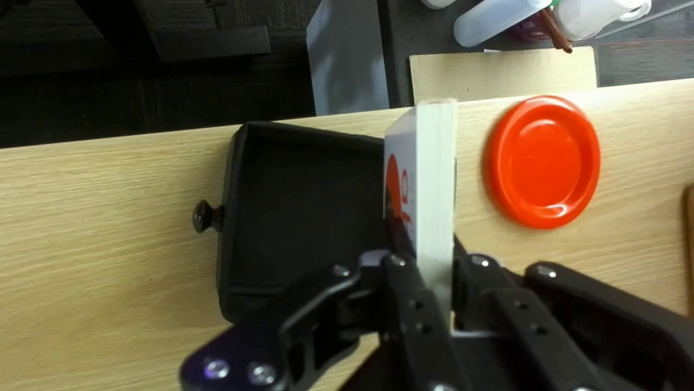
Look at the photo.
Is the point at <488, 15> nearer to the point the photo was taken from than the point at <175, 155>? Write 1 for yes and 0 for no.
0
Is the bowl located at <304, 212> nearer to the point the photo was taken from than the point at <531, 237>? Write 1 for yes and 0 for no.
1
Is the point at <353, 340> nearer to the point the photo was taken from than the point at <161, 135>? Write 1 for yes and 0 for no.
1
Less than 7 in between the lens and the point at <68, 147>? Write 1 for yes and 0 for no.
0
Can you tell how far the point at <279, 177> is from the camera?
12.8 in
